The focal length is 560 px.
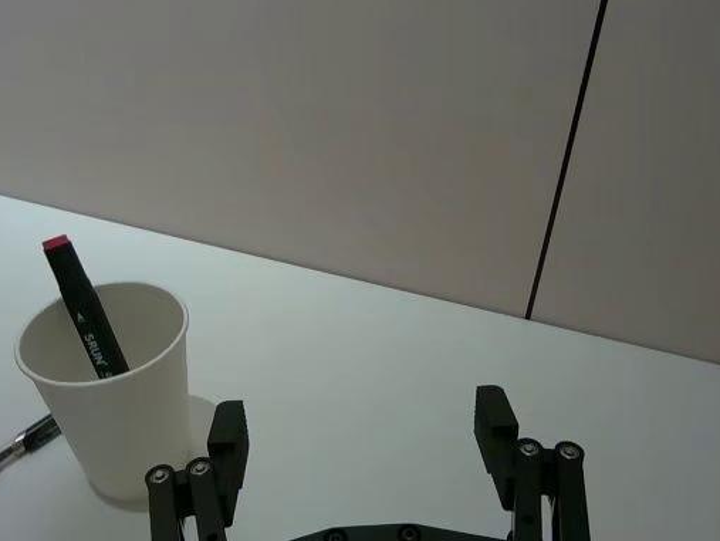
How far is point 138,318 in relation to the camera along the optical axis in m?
0.344

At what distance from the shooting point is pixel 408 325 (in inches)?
19.36

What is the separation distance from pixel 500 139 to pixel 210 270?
30.0cm

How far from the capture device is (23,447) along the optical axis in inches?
14.33

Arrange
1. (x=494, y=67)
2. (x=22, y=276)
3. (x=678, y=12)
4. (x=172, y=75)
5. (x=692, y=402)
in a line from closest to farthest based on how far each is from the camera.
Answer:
1. (x=678, y=12)
2. (x=494, y=67)
3. (x=692, y=402)
4. (x=172, y=75)
5. (x=22, y=276)

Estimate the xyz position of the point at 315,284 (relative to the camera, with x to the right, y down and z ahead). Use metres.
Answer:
(-0.042, 0.013, 0.535)

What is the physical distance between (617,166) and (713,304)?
136mm

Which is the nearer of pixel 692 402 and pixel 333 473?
pixel 333 473

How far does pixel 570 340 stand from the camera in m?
0.482

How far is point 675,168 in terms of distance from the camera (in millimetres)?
388

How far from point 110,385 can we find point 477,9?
32.9 centimetres

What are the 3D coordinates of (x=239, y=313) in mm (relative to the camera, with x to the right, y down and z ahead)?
(-108, 38, 498)

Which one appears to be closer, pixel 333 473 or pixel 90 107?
pixel 333 473

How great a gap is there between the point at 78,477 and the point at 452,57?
38.1 centimetres

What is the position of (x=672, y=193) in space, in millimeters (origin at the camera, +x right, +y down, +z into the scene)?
(222, -55, 398)

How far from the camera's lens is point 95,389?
10.69 inches

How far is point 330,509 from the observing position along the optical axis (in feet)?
1.156

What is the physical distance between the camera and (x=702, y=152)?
37.6cm

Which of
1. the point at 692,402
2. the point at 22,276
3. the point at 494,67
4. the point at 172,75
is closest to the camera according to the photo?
the point at 494,67

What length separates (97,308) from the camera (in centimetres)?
32.1

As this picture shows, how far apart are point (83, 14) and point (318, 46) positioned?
0.230m

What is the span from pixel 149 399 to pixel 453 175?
0.926 feet

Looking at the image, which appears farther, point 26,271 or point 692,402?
point 26,271
